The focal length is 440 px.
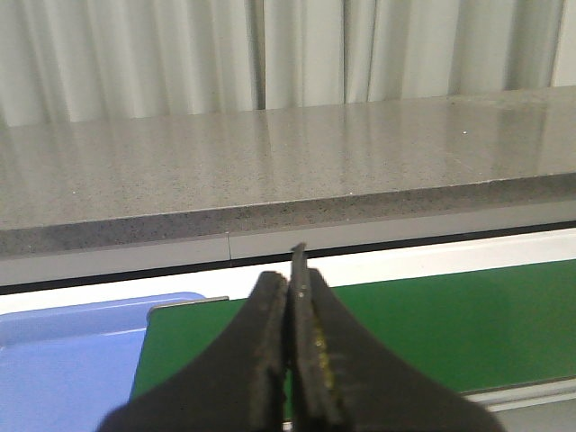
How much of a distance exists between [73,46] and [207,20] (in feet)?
1.050

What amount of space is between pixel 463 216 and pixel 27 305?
60.9 cm

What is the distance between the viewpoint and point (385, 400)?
60mm

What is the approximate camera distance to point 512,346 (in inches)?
14.48

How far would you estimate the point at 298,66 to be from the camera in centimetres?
115.8

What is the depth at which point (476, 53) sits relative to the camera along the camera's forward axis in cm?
121.3

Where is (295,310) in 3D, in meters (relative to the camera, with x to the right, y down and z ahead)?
(0.001, 0.025, 0.095)

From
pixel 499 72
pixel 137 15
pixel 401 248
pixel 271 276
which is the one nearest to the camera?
pixel 271 276

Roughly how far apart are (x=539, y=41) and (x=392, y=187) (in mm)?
870

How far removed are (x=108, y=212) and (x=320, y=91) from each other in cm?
73.7

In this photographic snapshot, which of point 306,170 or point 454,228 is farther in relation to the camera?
point 306,170

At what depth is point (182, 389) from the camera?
0.063m

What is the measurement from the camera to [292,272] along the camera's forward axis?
4.43 inches

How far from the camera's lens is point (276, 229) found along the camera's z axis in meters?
0.620

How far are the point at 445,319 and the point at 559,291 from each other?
0.414 ft

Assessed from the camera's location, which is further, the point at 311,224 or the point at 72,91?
the point at 72,91

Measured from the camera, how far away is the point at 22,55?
3.424 ft

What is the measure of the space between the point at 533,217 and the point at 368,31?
65.6 cm

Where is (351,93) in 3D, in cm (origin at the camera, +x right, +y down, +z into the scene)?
(17.0, -27.8, 119.5)

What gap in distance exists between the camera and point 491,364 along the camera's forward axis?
1.150 feet

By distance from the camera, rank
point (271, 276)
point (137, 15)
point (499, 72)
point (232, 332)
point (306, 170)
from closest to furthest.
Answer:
point (232, 332)
point (271, 276)
point (306, 170)
point (137, 15)
point (499, 72)

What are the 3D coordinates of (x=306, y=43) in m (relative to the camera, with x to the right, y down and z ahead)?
(0.045, -0.386, 1.122)

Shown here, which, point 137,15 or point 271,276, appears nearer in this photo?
point 271,276
